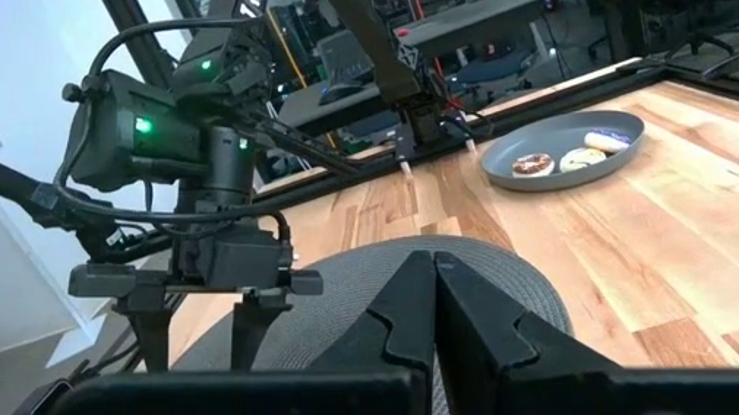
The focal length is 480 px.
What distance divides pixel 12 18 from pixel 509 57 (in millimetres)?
2951

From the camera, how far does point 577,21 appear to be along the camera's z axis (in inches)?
123.95

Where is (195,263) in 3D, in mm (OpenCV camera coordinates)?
(-124, 40, 346)

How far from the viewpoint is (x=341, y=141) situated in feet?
3.881

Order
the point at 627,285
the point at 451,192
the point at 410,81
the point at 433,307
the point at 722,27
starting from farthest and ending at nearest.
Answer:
the point at 722,27 → the point at 410,81 → the point at 451,192 → the point at 627,285 → the point at 433,307

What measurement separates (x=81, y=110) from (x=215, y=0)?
15.5 centimetres

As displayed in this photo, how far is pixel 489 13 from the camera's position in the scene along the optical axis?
111.3 centimetres

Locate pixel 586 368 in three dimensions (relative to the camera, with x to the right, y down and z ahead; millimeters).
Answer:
(25, 19, 55)

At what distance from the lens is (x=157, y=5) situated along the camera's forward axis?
3.491 meters

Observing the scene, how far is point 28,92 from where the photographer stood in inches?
104.71

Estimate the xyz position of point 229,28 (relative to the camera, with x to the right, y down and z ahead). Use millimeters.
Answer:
(-114, -146, 386)

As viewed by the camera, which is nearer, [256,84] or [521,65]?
[256,84]

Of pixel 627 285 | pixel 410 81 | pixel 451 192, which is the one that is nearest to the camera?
pixel 627 285

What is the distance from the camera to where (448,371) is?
0.086 metres

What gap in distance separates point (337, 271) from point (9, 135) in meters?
2.810

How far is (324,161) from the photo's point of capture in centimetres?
77.9

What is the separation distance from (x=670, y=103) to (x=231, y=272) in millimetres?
588

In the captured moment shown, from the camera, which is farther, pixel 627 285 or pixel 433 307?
pixel 627 285

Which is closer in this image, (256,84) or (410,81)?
(256,84)

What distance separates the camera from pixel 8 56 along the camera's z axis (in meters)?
2.598

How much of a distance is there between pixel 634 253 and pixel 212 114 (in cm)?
34.8

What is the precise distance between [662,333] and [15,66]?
325.1 centimetres

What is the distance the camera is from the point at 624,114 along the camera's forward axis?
57.3 cm
